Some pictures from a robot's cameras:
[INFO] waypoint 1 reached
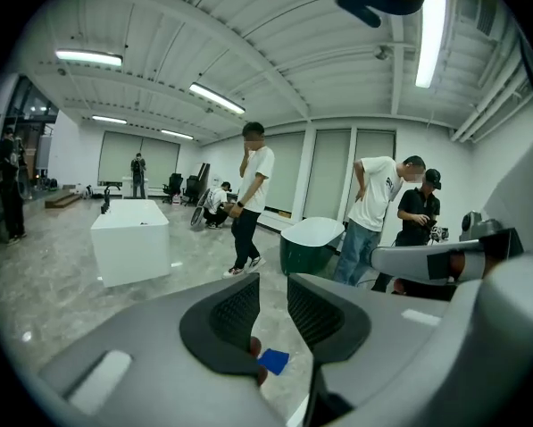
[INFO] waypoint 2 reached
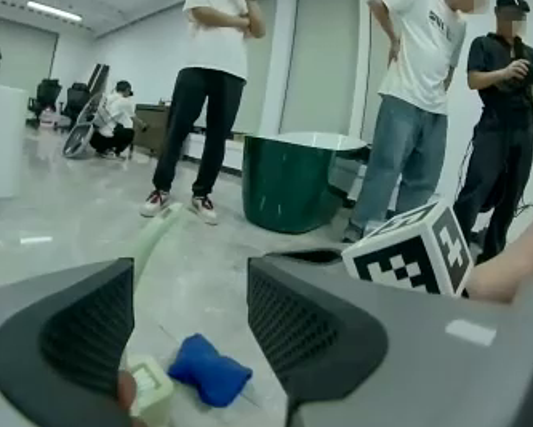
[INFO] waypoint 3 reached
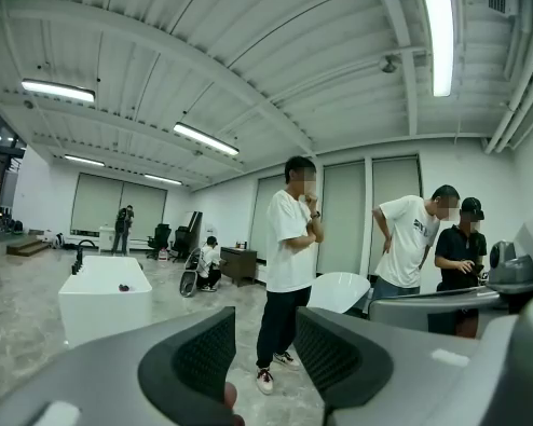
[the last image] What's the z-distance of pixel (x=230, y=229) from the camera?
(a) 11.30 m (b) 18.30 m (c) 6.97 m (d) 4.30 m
(d) 4.30 m
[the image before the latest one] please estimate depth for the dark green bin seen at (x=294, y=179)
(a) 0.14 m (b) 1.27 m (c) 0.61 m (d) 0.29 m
(b) 1.27 m
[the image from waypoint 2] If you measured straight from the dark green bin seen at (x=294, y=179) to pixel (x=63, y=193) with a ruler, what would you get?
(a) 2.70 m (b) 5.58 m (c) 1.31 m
(c) 1.31 m
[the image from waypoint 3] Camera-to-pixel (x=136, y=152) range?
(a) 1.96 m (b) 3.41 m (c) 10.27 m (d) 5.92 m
(b) 3.41 m
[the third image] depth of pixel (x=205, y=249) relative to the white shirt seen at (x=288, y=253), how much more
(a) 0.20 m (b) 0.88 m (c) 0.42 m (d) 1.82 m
(d) 1.82 m
